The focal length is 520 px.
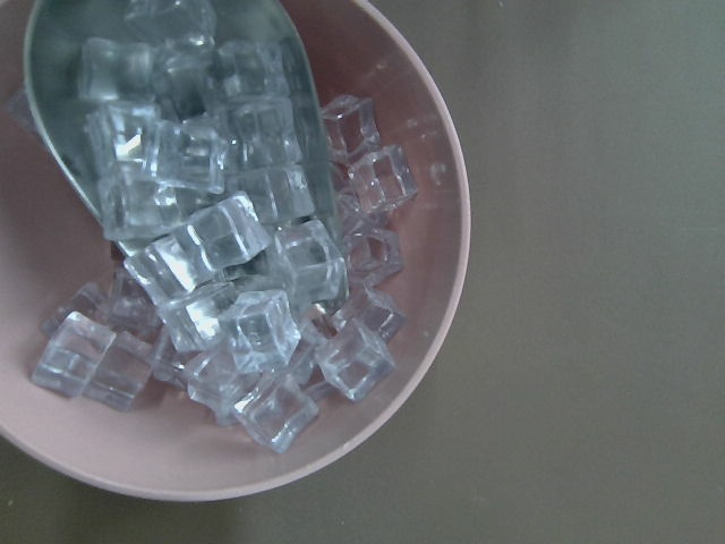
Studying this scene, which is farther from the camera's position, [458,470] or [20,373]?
[458,470]

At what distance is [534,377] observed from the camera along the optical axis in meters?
0.297

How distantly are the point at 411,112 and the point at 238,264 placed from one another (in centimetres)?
9.1

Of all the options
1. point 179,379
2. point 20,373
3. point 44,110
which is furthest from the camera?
point 179,379

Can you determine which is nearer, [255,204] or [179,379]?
[255,204]

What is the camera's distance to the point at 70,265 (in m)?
0.249

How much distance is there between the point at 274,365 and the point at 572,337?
182 mm

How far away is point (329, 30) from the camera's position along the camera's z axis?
208 millimetres

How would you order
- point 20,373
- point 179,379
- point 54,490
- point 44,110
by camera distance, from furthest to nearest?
1. point 54,490
2. point 179,379
3. point 20,373
4. point 44,110

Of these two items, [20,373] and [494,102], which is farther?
[494,102]

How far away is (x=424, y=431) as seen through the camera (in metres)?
0.294

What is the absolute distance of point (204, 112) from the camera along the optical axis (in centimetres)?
19.6

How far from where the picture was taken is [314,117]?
7.45 inches

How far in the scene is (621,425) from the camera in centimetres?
30.2

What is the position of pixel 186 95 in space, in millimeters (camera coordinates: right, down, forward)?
(-66, -65, 196)

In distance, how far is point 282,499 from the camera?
29.1 cm

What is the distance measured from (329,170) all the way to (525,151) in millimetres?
146

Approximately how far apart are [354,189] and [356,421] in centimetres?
10.1

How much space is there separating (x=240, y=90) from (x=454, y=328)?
17.0 cm

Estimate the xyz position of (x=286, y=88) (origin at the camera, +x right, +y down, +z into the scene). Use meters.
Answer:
(-0.029, -0.067, 0.193)

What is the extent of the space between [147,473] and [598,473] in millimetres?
244

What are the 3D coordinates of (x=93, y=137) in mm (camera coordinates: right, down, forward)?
(-100, -49, 194)

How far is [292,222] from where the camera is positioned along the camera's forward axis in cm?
19.9
